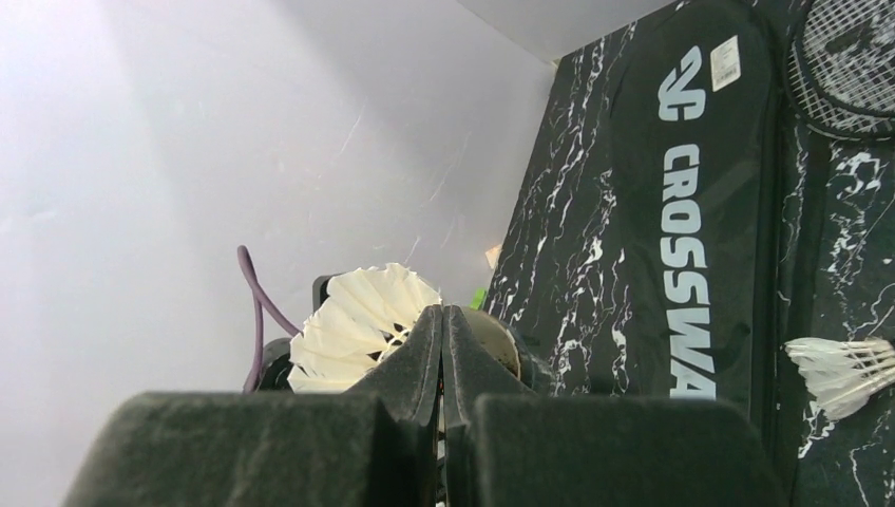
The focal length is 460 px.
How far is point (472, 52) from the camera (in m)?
0.891
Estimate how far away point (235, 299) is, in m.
0.713
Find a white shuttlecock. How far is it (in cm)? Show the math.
Location: (846, 369)
Edges: (840, 342), (840, 418)
Size in the image = 418 - 342 = 76 px
Real size ≈ 6.0 cm
Distance = focal length * real size / size in the image = 460 * 6.0 / 76 = 36.3 cm
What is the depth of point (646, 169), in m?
0.617
